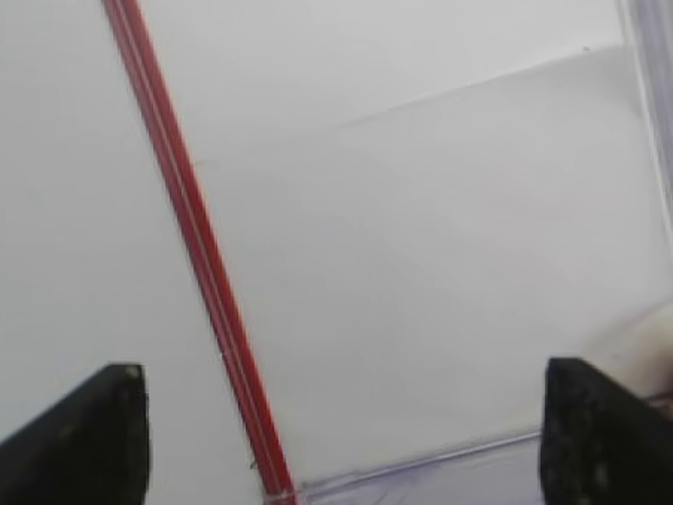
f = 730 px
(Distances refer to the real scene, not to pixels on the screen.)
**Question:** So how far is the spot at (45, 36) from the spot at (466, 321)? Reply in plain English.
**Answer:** My estimate is 6.8 inches.

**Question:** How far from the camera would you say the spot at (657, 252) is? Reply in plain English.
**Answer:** The camera is 10.2 inches from the spot at (657, 252).

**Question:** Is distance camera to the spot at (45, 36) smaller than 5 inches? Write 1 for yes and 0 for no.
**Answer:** 0

